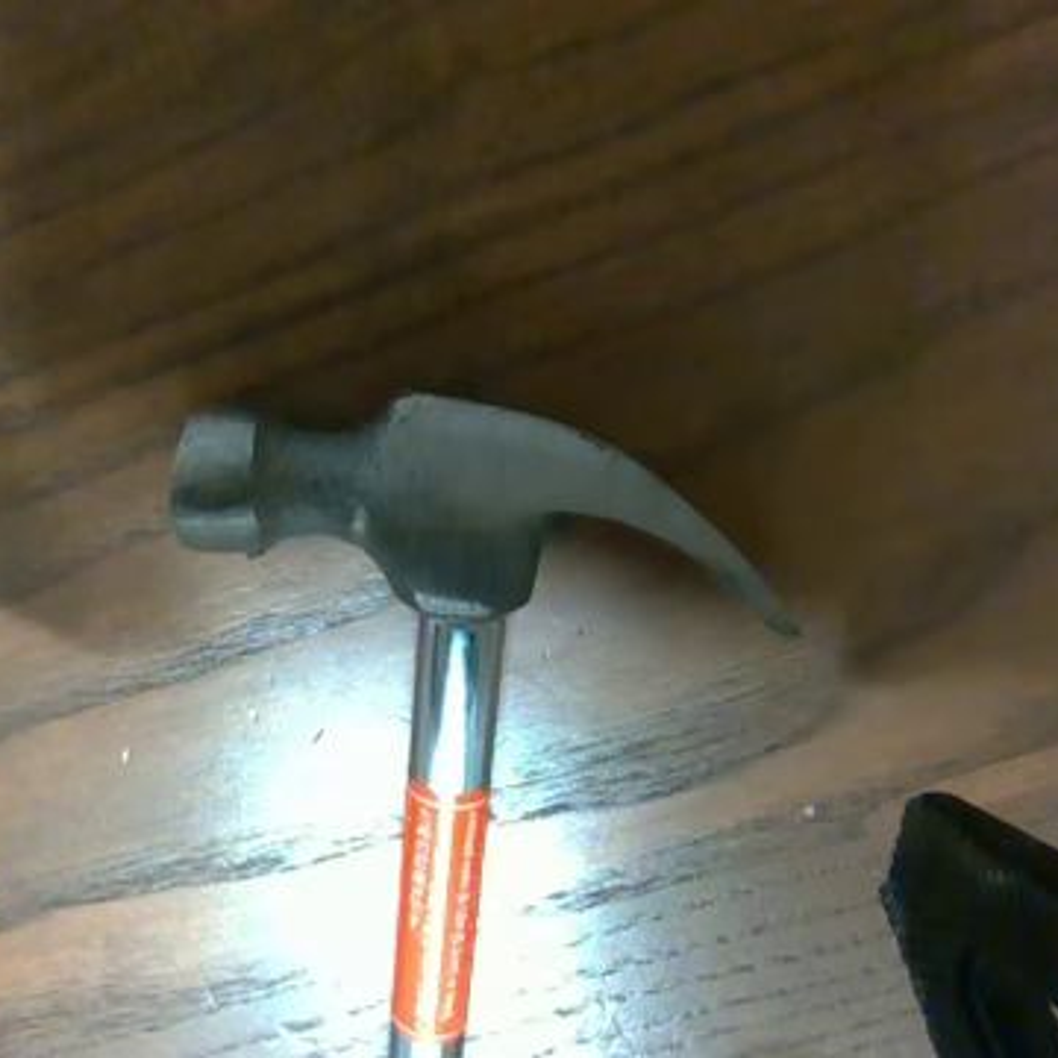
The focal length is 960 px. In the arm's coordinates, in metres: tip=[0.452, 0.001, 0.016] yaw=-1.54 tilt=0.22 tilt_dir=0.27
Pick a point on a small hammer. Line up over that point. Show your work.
Small hammer: pixel (445, 486)
Where the gripper would land: (432, 800)
Gap right in the image ≈ 0.001 m
Gap up in the image ≈ 0.037 m
Image right, in the arm's axes = (cos(yaw), sin(yaw)) = (cos(-1.54), sin(-1.54)) = (0.031, -1.000)
Image up, in the arm's axes = (-sin(yaw), cos(yaw)) = (1.000, 0.031)
Move = gap right · image right + gap up · image up = 0.001 · (0.031, -1.000) + 0.037 · (1.000, 0.031) = (0.037, 0.000) m
Goal = tip + move = (0.452, 0.001) + (0.037, 0.000) = (0.489, 0.001) m
Distance to move = √(0.037² + 0.000²) = 0.037 m
Already lined up (within 0.02 m)? 0.037 ≥ 0.02, so no
